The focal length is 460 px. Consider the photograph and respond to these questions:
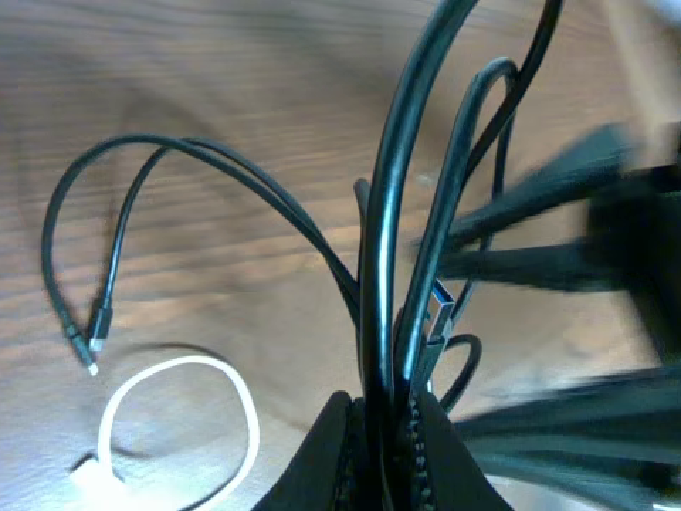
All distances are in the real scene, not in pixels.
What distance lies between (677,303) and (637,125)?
0.767 m

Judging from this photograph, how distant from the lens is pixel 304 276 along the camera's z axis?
14.25 inches

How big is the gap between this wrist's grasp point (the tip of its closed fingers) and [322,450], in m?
0.028

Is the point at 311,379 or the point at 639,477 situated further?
the point at 311,379

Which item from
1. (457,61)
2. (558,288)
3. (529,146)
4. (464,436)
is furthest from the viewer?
(529,146)

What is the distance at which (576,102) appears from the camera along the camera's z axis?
0.634 m

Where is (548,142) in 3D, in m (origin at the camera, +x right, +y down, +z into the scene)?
(0.270, -0.147, 0.575)

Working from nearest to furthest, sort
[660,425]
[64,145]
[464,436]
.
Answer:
1. [660,425]
2. [464,436]
3. [64,145]

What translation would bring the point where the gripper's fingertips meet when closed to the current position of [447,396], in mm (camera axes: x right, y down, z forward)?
(90, 95, 317)

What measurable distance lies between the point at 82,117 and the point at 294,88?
158 mm

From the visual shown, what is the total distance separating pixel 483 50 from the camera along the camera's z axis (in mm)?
536

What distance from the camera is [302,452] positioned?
0.227 ft

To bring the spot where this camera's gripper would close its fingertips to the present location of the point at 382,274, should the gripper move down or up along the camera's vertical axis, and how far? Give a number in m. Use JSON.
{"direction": "up", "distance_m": 0.030}

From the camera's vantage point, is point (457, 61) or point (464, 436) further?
point (457, 61)

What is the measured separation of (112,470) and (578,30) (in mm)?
795

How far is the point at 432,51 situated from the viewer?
0.290 feet

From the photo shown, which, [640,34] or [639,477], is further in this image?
[640,34]

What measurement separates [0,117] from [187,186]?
10.6 centimetres

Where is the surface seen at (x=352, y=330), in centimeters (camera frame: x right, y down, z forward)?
(1.1, 6.0, 37.4)

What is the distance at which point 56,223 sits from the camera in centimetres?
28.6

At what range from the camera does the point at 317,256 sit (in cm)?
37.1

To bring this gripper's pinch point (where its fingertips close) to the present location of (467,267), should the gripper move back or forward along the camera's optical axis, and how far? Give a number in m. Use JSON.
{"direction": "forward", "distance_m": 0.071}

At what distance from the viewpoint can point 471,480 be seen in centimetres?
6.0

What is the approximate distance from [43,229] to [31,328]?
5.7 centimetres

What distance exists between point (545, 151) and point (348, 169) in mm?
309

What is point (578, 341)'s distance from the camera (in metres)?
0.529

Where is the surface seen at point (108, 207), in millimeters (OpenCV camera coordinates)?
(-144, -30, 302)
